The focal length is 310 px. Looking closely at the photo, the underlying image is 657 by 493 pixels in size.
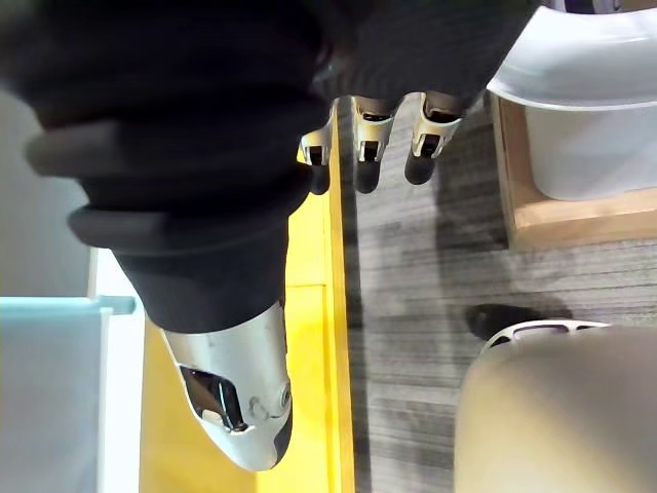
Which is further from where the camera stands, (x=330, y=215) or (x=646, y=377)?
(x=330, y=215)

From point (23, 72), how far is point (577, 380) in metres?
0.19

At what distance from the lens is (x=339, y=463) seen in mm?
475

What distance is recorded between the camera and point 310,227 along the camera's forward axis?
54.6 cm

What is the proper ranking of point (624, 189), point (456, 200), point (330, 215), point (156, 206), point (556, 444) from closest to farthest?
1. point (156, 206)
2. point (556, 444)
3. point (624, 189)
4. point (330, 215)
5. point (456, 200)

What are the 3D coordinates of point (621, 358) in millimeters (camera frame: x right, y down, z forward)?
(133, 45, 136)

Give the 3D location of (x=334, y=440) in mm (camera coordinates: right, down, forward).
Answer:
(20, 284, 481)

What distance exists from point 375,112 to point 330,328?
0.41m

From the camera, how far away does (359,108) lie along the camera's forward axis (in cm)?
14.2

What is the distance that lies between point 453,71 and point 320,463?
0.55 metres

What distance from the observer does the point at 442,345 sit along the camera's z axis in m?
0.61

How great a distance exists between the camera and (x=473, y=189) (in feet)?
2.03

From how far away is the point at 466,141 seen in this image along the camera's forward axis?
0.64 m

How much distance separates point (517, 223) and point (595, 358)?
310 millimetres

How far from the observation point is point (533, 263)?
0.56 meters

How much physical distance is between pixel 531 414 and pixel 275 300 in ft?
0.40

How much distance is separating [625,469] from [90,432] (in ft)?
3.81

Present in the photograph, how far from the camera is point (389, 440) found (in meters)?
0.64

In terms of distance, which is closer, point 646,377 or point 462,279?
point 646,377

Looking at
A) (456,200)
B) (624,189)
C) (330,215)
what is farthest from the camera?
(456,200)

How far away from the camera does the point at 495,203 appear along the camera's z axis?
59.6cm

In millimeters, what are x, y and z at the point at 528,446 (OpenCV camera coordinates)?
(75, 69, 112)

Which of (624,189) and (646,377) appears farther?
(624,189)
